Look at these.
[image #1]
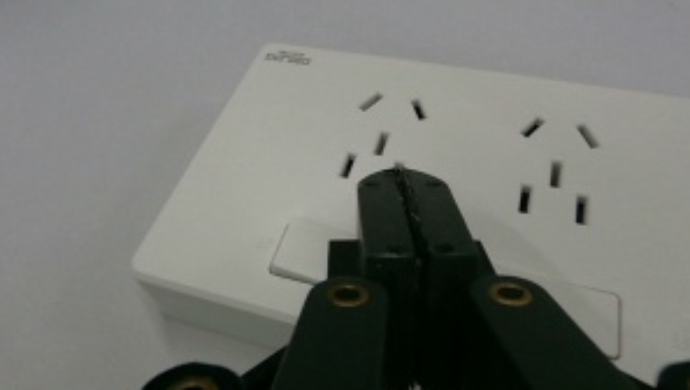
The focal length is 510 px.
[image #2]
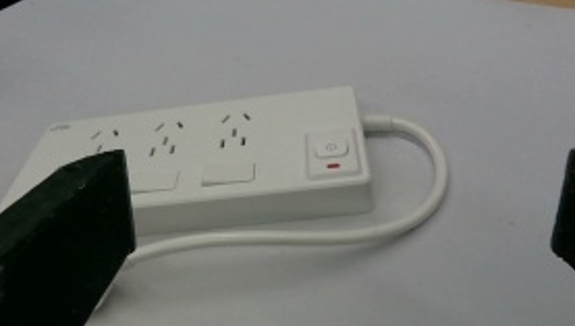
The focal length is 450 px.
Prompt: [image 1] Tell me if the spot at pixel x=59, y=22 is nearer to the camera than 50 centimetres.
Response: Yep

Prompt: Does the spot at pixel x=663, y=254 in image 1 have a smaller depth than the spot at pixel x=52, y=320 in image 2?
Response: Nope

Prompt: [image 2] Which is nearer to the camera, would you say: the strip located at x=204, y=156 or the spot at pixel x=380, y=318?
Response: The spot at pixel x=380, y=318

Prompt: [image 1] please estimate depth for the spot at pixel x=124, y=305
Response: 14 centimetres

